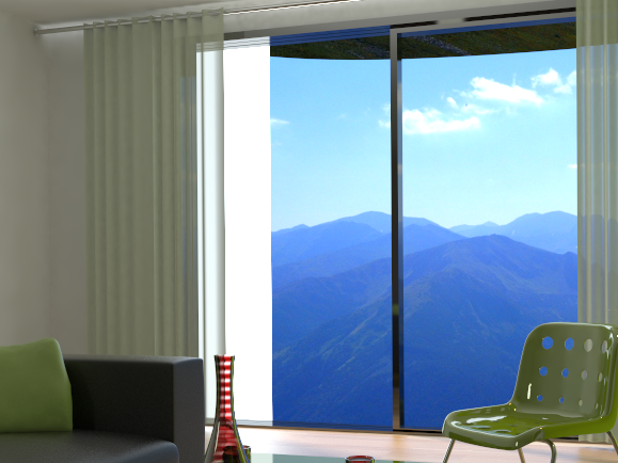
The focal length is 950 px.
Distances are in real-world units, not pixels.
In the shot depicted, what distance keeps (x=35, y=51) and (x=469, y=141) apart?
6470 millimetres

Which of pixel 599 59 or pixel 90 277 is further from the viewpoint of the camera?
pixel 90 277

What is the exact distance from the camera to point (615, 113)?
5087mm

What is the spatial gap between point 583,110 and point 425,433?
6.72ft

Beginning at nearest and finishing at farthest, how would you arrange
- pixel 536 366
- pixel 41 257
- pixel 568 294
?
pixel 536 366
pixel 41 257
pixel 568 294

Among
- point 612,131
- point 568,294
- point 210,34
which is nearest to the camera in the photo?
point 612,131

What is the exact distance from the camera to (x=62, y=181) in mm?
6479

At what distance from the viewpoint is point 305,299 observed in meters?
11.8

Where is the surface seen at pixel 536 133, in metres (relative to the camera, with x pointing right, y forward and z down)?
(2.76, 11.46, -1.18)

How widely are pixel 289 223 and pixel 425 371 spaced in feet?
8.21

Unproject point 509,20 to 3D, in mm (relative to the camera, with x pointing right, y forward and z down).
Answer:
(1153, 5461, -1207)

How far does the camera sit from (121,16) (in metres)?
6.28

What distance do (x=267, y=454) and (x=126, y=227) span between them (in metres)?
3.33

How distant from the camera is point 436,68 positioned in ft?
38.8

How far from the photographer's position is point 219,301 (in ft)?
19.3

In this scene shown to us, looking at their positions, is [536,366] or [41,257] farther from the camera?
[41,257]

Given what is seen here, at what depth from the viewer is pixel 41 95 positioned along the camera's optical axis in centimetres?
648

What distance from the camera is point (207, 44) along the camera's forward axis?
235 inches

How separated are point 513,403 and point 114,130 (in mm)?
3658

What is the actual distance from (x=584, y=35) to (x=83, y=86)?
326 cm

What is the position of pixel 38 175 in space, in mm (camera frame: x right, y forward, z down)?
(-1792, 6424, -368)

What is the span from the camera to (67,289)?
643 centimetres
